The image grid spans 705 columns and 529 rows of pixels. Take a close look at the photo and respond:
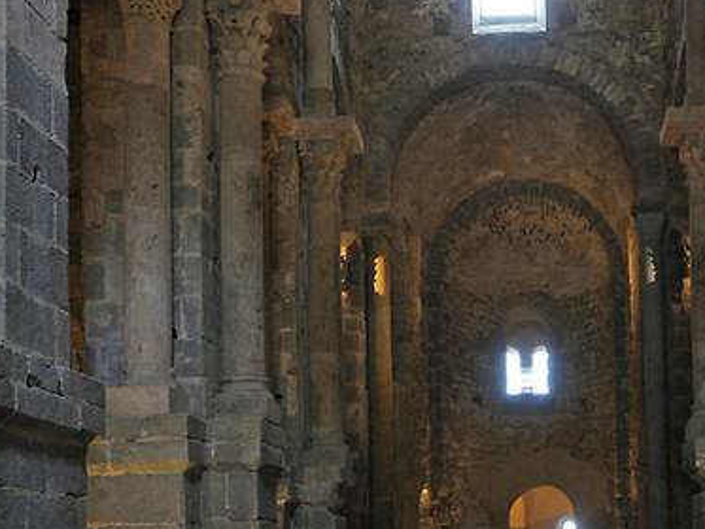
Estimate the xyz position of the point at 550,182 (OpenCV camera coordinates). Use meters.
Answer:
(3.28, -1.36, 30.51)

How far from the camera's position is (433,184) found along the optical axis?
96.3 ft

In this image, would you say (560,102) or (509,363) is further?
(509,363)

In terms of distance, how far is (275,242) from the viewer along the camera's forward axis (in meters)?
18.7

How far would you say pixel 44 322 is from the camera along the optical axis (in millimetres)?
8860

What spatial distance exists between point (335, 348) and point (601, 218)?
1266cm

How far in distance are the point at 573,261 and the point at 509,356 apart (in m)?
2.07

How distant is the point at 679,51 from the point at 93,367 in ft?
34.7

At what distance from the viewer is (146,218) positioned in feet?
43.4

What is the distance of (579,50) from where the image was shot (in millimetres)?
24813

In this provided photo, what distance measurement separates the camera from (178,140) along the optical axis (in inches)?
536

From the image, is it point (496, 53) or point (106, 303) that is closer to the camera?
point (106, 303)

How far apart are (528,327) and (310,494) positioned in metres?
15.8

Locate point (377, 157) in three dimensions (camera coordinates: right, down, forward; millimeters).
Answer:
(329, -1422, 24677)

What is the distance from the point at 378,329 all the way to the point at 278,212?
7404 millimetres

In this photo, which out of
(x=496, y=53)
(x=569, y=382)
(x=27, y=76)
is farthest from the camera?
(x=569, y=382)

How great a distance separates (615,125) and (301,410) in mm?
7940

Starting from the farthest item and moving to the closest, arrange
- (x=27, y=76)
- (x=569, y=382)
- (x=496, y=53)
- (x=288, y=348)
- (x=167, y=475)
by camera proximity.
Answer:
(x=569, y=382), (x=496, y=53), (x=288, y=348), (x=167, y=475), (x=27, y=76)

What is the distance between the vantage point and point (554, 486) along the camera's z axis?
1289 inches

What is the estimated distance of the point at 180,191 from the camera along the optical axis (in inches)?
533

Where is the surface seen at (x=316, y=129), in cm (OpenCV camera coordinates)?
(-37, -142, 1958)

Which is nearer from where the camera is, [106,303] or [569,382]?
[106,303]

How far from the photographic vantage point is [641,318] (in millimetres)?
25184
